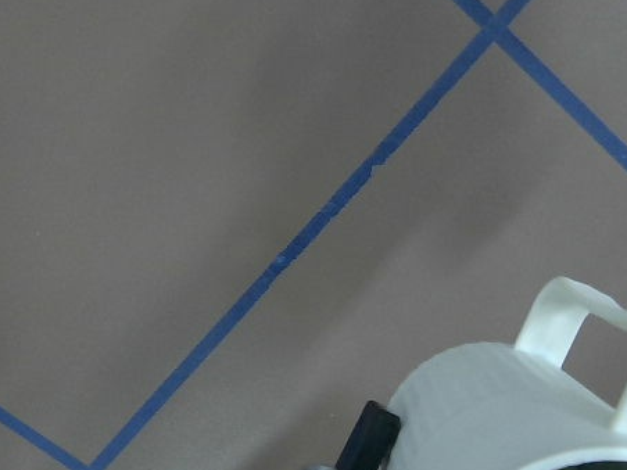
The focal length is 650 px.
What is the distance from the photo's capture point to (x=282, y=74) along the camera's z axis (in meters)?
0.37

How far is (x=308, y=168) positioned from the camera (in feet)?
1.26

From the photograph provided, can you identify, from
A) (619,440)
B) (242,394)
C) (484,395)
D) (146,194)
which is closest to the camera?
(619,440)

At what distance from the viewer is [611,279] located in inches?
15.28

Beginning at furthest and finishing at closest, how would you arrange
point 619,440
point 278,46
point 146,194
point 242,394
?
point 242,394, point 146,194, point 278,46, point 619,440

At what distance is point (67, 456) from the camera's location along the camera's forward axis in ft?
1.47

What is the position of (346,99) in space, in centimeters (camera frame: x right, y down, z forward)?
(1.9, -7.8, 37.2)

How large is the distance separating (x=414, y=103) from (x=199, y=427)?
9.99 inches

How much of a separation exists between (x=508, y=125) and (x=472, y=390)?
0.22m

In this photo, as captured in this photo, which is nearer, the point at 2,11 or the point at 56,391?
the point at 2,11

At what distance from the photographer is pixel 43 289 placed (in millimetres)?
417

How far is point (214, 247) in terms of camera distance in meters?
0.40

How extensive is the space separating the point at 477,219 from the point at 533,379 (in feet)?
0.67

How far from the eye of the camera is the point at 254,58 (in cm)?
37.0

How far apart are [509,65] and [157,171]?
212mm

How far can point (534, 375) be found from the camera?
0.19 m

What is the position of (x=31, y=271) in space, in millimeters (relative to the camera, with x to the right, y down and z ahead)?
(-174, 23, 414)

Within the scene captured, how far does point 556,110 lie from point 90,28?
0.872 ft

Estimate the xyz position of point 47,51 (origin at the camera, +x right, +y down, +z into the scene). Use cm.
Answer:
(-14.8, -10.2, 37.8)

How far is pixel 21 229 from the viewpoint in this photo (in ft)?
1.33

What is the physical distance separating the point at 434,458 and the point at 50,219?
12.10 inches

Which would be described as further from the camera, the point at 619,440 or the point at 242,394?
the point at 242,394

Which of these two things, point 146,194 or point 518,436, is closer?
point 518,436
